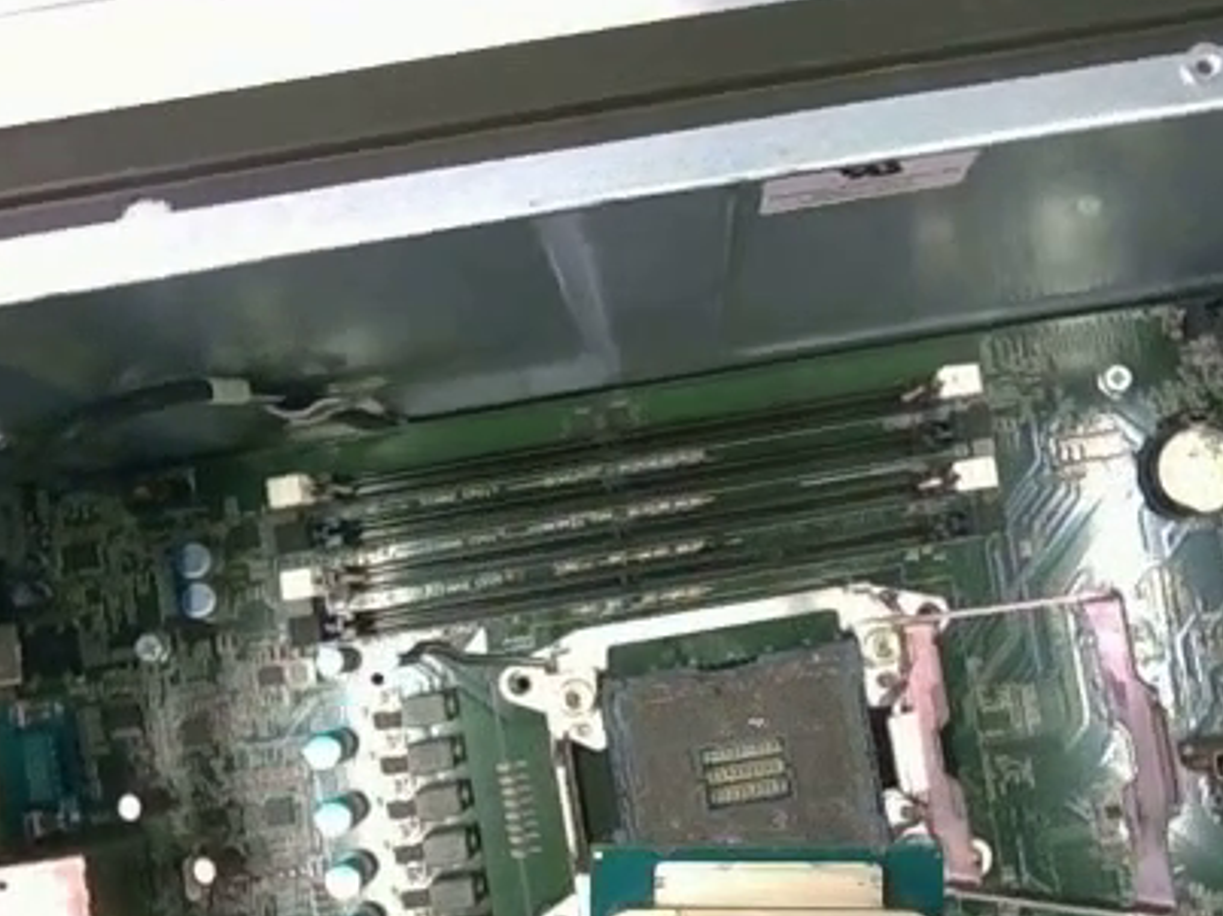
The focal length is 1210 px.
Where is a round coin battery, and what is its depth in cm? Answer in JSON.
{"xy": [1194, 464], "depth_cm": 27.5}
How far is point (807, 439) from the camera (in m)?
0.279
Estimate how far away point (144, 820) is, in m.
0.274
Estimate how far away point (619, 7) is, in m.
0.306
